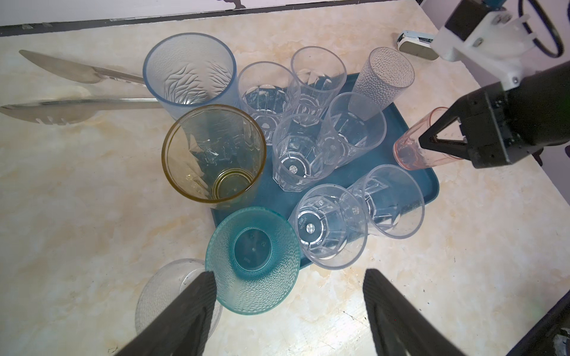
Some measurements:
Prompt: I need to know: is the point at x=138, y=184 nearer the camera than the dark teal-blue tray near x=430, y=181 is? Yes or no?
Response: yes

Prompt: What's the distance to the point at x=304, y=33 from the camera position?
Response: roughly 44.1 cm

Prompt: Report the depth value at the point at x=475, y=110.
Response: roughly 18.6 cm

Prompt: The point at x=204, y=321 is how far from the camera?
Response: roughly 8.7 cm

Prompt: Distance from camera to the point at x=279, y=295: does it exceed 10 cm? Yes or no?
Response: yes

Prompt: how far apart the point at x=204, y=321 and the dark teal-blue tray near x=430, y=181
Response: roughly 41.6 cm

